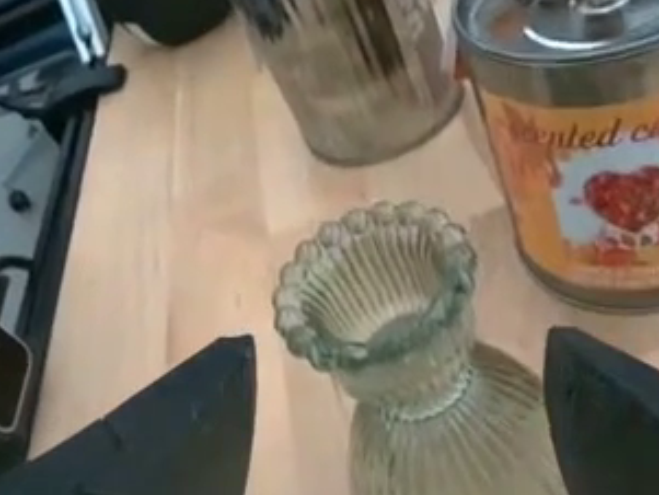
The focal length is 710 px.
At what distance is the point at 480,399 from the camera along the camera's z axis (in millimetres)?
146

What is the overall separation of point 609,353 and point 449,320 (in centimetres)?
3.5

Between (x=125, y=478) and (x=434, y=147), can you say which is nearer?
(x=125, y=478)

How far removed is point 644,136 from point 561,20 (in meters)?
0.04

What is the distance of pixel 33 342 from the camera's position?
1.001ft

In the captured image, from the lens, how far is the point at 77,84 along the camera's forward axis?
0.47 m

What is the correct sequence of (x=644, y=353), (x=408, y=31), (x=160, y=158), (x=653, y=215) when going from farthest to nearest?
(x=160, y=158) > (x=408, y=31) > (x=644, y=353) > (x=653, y=215)

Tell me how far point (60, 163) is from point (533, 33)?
0.32 meters

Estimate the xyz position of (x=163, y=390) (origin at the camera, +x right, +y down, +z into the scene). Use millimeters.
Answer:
(-19, 17, 83)

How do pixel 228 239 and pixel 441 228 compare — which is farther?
pixel 228 239

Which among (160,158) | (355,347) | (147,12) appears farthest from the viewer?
(147,12)

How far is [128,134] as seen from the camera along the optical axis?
0.41 meters

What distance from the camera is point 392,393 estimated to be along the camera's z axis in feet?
0.45

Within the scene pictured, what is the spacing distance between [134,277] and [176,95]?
149 mm

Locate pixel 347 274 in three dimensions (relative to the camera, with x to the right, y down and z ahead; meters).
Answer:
(0.003, 0.005, 0.139)

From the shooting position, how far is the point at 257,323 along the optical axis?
26.4 cm

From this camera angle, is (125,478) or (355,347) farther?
(355,347)

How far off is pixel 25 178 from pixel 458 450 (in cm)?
238.4

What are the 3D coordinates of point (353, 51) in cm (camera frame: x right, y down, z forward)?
(0.9, -7.4, 26.8)

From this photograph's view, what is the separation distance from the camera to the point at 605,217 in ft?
0.60

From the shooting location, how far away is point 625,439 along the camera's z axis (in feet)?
0.27

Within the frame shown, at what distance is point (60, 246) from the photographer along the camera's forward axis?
352 millimetres

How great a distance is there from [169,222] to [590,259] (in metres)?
0.20
